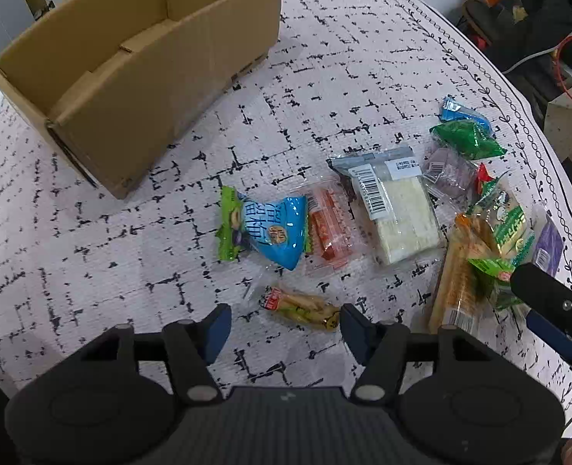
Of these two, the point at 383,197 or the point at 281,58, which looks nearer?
the point at 383,197

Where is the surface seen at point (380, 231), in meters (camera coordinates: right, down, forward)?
(0.055, -0.001, 0.161)

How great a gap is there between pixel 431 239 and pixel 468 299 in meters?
0.046

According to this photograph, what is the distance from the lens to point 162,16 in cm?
22.3

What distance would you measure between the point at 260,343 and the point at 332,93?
199 millimetres

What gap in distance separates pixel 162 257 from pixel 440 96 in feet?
0.951

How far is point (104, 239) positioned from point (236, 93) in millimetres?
155

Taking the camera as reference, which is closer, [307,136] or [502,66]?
[307,136]

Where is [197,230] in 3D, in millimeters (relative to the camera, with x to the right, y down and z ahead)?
(-57, -2, 180)

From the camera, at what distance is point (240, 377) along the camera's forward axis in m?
0.154

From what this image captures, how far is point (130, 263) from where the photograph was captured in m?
0.167

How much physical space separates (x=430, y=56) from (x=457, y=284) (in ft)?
0.863

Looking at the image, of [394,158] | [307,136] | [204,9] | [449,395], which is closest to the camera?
[449,395]

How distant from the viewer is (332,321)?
15.1cm

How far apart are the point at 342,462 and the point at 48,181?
258 millimetres

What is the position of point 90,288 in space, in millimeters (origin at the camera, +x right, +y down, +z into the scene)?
(-132, 37, 157)

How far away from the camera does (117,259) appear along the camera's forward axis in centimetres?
16.6

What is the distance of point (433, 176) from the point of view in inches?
7.25

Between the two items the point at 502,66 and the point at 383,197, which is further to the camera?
the point at 502,66

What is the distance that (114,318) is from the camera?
155 mm

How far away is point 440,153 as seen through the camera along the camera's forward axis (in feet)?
0.626

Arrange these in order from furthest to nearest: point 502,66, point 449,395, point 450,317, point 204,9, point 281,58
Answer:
point 502,66 → point 281,58 → point 450,317 → point 204,9 → point 449,395

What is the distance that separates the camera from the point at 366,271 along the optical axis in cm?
17.6
